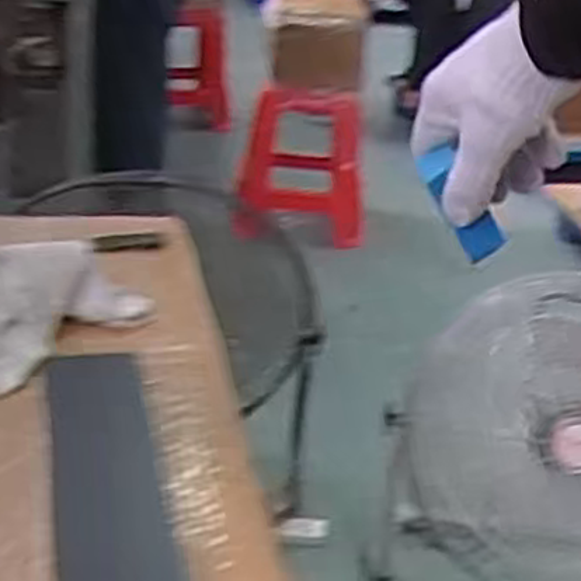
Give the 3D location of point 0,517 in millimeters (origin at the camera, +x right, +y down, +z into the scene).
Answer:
(-145, 113, 524)

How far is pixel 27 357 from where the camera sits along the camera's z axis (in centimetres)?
64.6

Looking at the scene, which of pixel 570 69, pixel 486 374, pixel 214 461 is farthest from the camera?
pixel 486 374

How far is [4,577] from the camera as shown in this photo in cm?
49.1

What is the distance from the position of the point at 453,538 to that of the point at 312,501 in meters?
0.231

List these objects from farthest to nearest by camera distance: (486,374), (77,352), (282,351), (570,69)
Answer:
(282,351)
(486,374)
(77,352)
(570,69)

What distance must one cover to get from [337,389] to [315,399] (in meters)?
0.052

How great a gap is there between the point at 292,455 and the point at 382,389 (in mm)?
348

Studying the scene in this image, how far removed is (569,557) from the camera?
1.611 m

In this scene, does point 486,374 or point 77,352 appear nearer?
point 77,352

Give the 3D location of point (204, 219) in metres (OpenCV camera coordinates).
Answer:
(-0.131, -0.108, 1.573)

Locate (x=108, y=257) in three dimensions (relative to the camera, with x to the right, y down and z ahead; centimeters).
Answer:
(-13.8, -2.5, 78.7)

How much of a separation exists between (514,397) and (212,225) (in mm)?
524

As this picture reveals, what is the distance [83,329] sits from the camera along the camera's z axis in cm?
69.4

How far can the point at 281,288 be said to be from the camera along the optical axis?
1.710 meters

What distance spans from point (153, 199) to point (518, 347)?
57.9 cm

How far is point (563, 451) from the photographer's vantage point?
57.75 inches

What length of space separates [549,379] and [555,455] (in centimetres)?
13.3

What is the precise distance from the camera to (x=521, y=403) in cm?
155.6

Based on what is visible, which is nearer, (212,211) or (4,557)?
(4,557)

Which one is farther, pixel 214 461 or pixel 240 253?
pixel 240 253

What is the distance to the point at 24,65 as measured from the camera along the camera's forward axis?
2692 millimetres

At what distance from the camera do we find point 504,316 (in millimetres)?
1528
